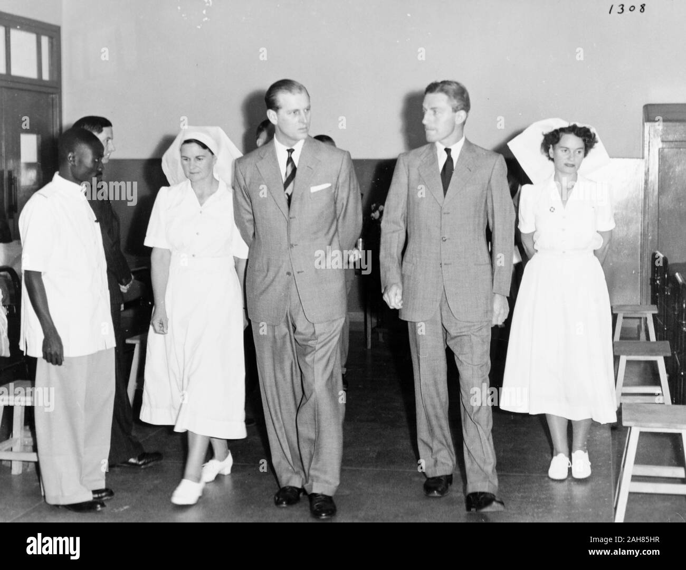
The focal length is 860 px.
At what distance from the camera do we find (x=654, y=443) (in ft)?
17.0

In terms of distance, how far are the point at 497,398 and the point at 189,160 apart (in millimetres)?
3144

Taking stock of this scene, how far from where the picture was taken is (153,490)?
170 inches

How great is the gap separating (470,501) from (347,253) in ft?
4.21

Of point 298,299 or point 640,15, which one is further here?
point 640,15

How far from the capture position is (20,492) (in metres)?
4.31

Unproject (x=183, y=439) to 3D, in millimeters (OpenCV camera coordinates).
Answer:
(-963, 937, 5195)

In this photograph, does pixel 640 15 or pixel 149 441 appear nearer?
pixel 149 441

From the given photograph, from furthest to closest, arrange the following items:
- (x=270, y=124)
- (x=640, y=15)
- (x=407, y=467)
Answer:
(x=640, y=15), (x=270, y=124), (x=407, y=467)

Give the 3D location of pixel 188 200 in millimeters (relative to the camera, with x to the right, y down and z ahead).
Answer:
(-745, -408, 4133)

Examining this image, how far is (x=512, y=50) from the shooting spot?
8.76 m

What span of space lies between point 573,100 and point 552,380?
16.3 feet

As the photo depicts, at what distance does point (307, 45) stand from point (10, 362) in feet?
15.2

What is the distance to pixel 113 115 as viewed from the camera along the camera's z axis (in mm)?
9805

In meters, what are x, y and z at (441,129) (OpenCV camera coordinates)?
(0.45, -0.71, 3.93)

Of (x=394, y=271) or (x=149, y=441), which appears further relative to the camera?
(x=149, y=441)

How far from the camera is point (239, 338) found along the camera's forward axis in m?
4.18

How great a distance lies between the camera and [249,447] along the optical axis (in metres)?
5.11

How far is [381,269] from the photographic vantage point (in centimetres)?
402

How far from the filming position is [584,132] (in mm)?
4344

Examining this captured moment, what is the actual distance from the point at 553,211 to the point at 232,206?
1.63 meters

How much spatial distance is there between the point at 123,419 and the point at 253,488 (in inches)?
34.2

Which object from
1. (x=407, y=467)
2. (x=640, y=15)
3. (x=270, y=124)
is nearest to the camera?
(x=407, y=467)
